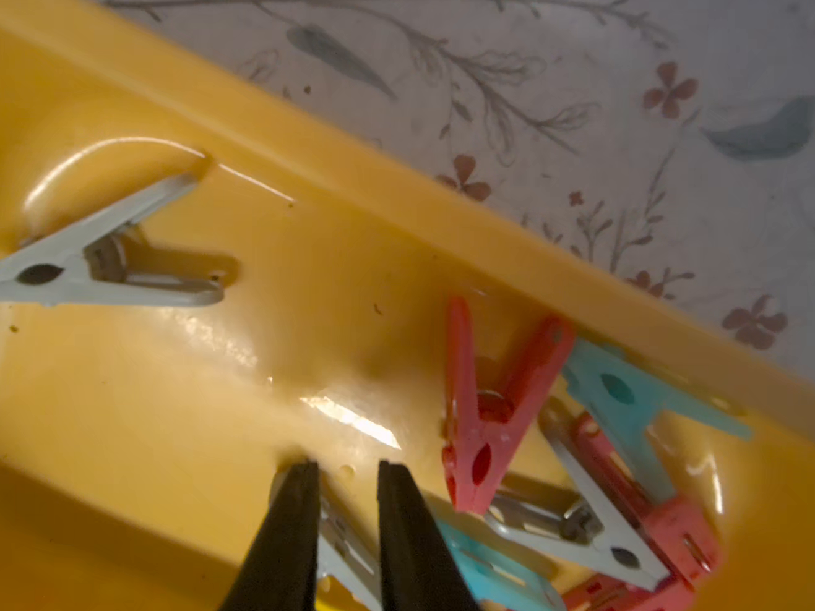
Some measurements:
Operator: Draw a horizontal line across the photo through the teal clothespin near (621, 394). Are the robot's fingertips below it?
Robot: yes
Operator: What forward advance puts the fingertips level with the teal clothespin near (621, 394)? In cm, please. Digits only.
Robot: 2.0
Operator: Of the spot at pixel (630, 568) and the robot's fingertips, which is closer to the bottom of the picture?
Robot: the spot at pixel (630, 568)
